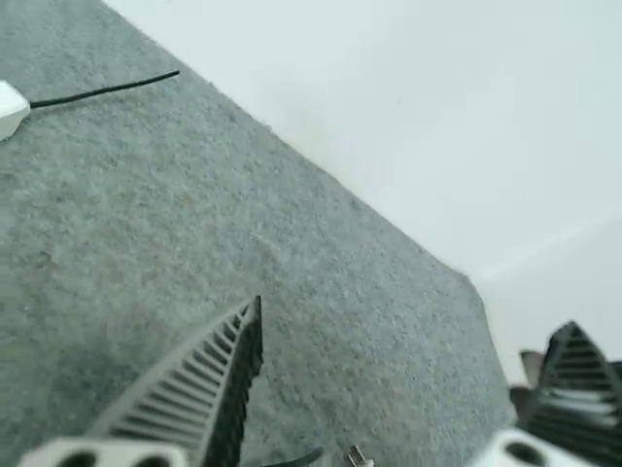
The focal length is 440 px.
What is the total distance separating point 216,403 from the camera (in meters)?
0.088

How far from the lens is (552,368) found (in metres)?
0.091

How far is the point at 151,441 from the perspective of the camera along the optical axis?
0.078 meters

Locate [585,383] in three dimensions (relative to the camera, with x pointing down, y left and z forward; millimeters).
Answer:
(28, -54, 84)

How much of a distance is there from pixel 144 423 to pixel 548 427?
2.82 inches

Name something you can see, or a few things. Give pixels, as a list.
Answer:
- white wall (436, 96)

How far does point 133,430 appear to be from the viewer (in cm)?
8.0

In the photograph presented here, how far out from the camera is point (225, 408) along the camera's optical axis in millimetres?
90

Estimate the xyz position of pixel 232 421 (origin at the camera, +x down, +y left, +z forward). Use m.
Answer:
(0.039, 0.014, 0.092)

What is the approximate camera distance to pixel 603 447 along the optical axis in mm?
71

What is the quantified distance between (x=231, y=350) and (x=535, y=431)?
0.205 feet

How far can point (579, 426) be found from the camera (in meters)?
0.074

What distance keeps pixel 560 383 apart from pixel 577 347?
1.5cm

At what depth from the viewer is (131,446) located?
74mm
